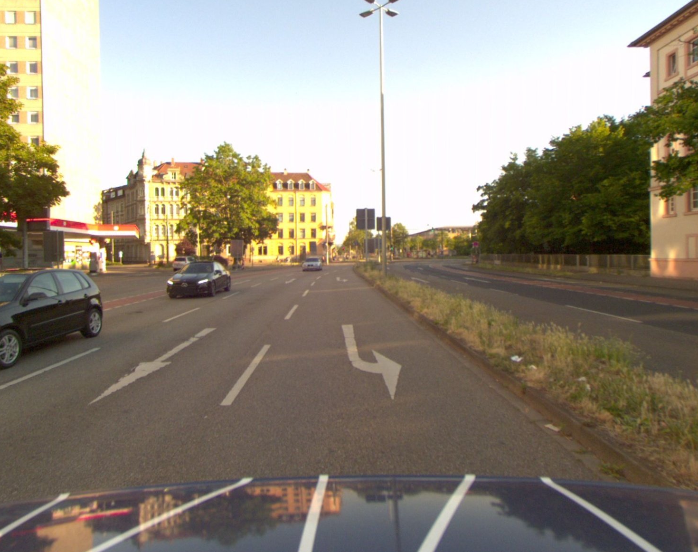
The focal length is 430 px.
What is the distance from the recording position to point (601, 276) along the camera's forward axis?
26.8 m

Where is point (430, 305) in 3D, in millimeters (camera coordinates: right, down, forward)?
(2096, 772, 11636)

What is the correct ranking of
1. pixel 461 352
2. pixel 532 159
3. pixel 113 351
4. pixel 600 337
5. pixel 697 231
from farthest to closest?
pixel 532 159
pixel 697 231
pixel 600 337
pixel 113 351
pixel 461 352

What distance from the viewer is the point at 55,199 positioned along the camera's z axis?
17970 millimetres

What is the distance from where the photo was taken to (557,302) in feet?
46.3

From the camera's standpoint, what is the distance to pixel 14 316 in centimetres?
636

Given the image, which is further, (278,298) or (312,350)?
(278,298)

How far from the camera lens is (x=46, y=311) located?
22.9 ft

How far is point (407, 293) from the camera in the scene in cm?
1430

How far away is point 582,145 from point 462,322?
28.4 metres

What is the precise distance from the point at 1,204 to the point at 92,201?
139ft

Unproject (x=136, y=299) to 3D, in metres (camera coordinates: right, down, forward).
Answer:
(-8.93, 1.00, 17.55)

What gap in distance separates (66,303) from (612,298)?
16.6 m

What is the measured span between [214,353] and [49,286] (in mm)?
3214

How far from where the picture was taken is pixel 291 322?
35.6 feet

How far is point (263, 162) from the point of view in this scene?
5740 centimetres

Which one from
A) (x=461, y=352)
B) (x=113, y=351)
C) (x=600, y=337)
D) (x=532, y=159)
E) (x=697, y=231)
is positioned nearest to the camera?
(x=461, y=352)

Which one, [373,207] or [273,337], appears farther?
[373,207]

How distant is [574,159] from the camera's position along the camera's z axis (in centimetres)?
3410

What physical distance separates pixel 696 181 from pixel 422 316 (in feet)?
49.2

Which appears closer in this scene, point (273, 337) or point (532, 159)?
point (273, 337)

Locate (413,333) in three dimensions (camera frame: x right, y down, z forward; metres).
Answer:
(1.27, 1.17, 9.06)

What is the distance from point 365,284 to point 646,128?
13.6 meters
